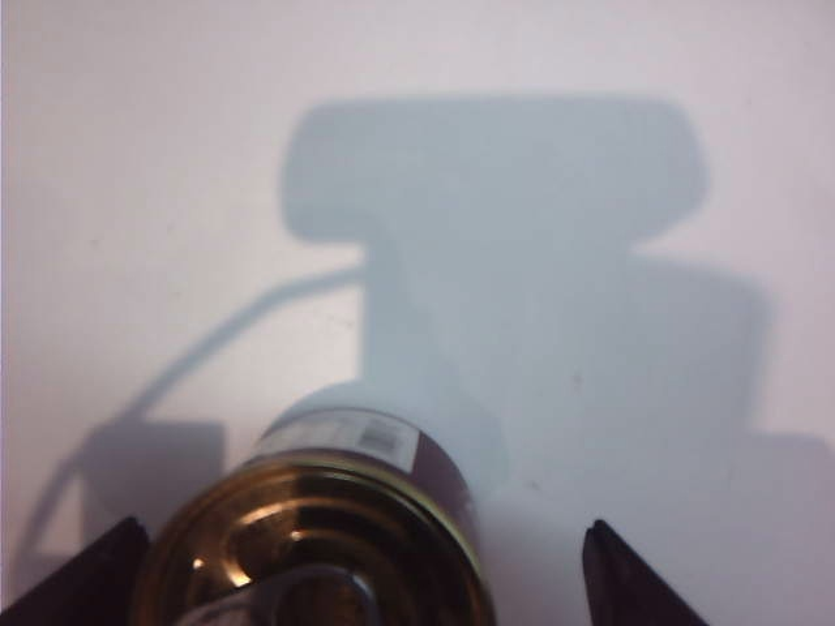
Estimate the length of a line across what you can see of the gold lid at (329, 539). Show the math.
Real size: about 4.9 cm
Endpoints: (158, 539), (465, 539)
Size in the image = 465 - 158 = 307 px
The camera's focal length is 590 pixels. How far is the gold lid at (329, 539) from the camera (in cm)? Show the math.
Distance from the camera = focal length * real size / size in the image = 590 * 4.9 / 307 = 9.4 cm
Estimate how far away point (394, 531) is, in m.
0.093
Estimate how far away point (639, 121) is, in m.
0.122
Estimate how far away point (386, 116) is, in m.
0.124
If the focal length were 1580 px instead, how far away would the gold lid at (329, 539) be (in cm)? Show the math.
Distance from the camera = focal length * real size / size in the image = 1580 * 4.9 / 307 = 25.2 cm
